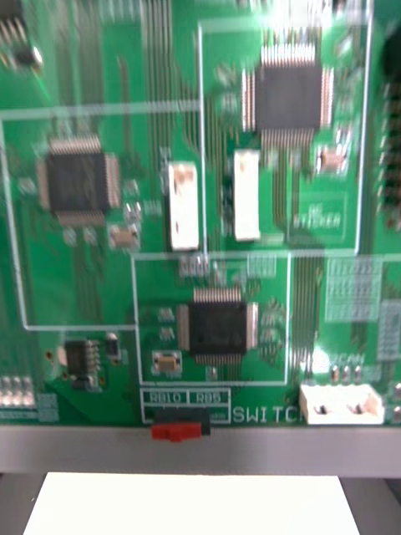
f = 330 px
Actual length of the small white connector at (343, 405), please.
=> Around 13 mm, longest side.
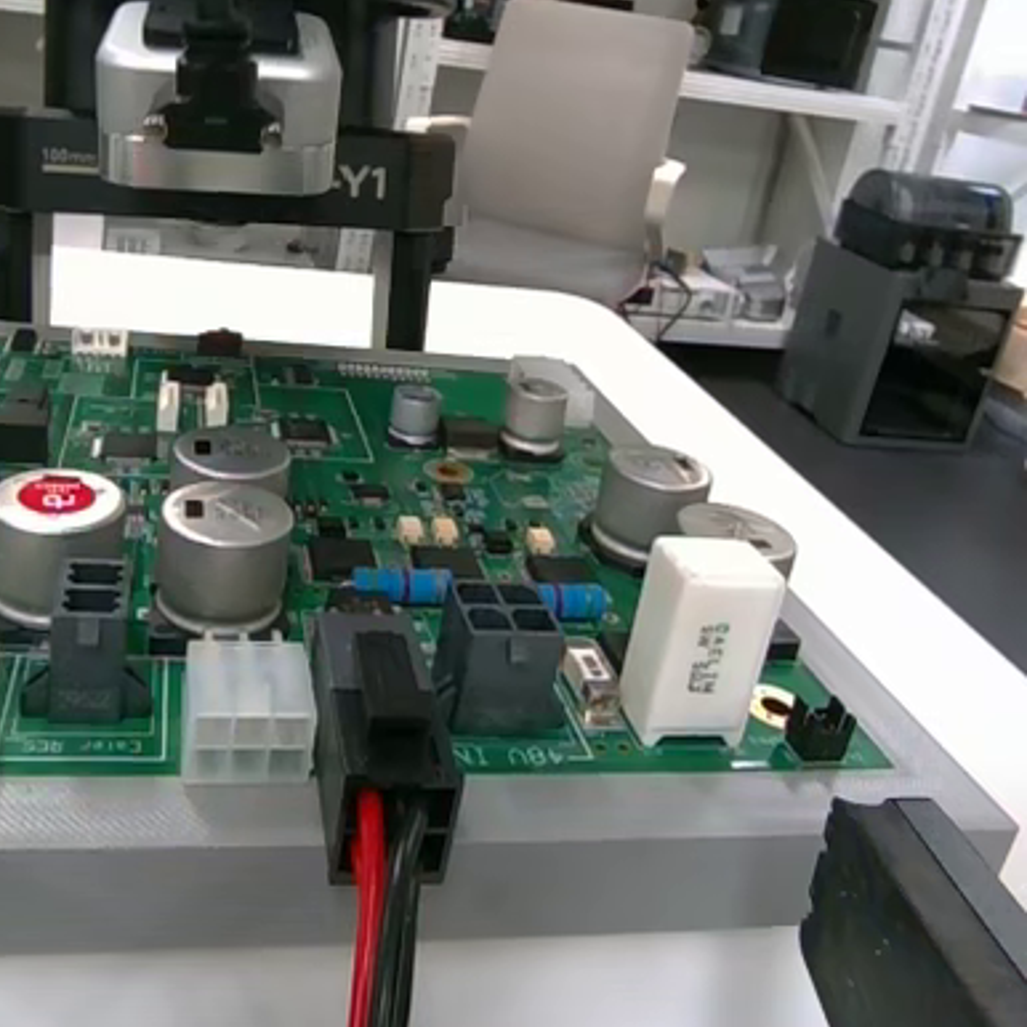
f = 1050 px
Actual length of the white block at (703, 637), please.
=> Around 26 mm, longest side.
